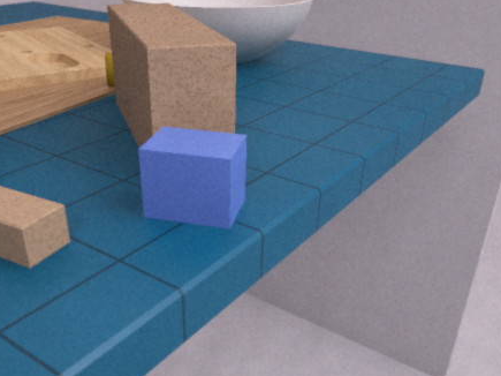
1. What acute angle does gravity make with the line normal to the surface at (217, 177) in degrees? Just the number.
90
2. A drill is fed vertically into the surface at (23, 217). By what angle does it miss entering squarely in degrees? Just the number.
1
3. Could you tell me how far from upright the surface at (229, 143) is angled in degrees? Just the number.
90
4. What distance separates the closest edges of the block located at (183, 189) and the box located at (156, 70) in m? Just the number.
0.010
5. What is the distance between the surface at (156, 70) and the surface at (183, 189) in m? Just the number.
0.062
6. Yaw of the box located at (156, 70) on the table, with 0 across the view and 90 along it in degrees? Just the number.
70
